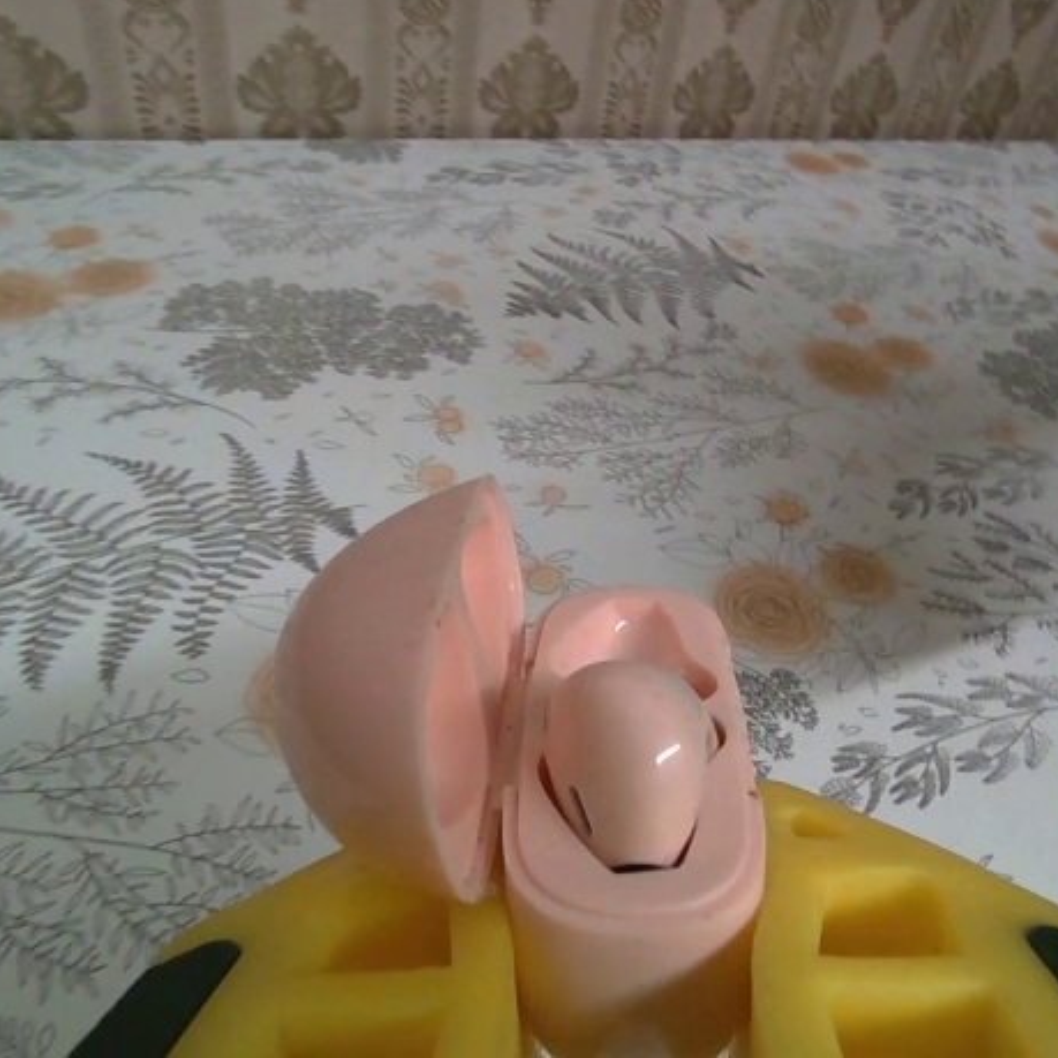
Question: Which one would be bigger if you held them side by side, the lid or the earbud?
Answer: lid

Question: Moving the salmon-pink charging case at (x=413, y=690) toward the earbud: is that a move to the left or to the right in this view?
Answer: right

Question: Given the lid, is the earbud left or right of it in the image?
Answer: right

